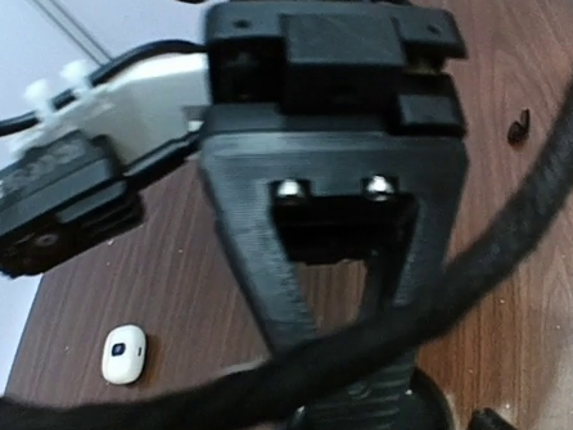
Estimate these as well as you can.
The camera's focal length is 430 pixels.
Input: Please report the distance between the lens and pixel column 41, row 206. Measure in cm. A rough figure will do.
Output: 10
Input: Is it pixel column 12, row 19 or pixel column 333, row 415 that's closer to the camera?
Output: pixel column 333, row 415
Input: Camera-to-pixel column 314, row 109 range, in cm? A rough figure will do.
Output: 10
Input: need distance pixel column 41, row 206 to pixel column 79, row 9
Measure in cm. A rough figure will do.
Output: 72
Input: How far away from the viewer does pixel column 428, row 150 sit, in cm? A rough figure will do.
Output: 10
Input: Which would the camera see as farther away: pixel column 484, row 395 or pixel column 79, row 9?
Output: pixel column 79, row 9
